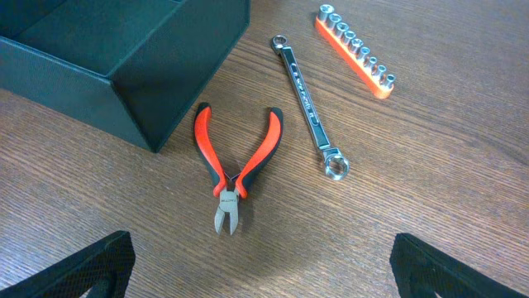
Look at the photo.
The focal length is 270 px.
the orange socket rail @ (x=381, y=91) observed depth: 9.7 inches
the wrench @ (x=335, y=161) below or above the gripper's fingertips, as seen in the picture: above
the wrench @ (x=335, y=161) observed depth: 8.5 inches
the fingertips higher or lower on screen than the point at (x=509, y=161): lower
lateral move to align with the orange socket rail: right 4.3 inches
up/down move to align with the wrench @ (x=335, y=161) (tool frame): down 1.1 inches
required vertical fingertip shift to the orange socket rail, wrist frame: up 0.6 inches
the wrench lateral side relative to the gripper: right
